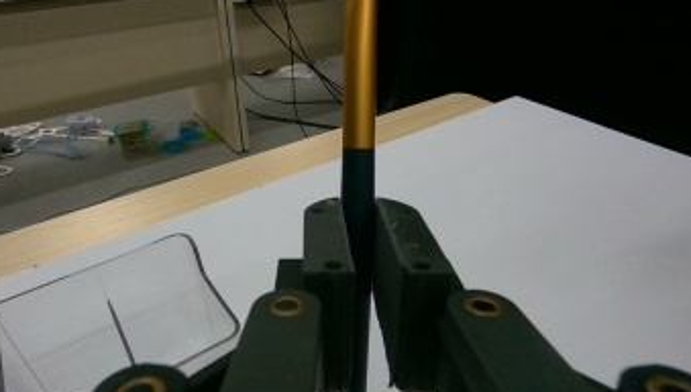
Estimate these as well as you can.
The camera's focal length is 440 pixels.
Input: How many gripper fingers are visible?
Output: Two.
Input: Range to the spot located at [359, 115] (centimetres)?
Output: 8.9
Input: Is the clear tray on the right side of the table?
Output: No, it's on the left.
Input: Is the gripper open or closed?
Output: Closed on a thin stick-like object.
